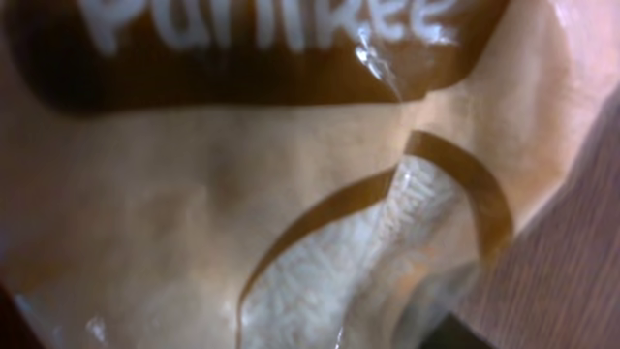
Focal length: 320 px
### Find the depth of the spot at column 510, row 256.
3.8 inches.

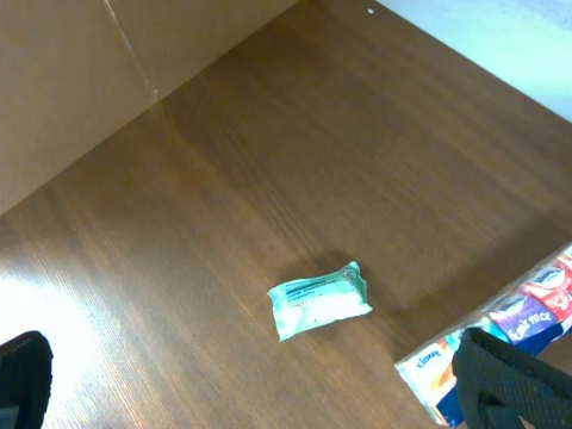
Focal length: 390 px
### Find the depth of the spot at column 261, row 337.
18.9 inches.

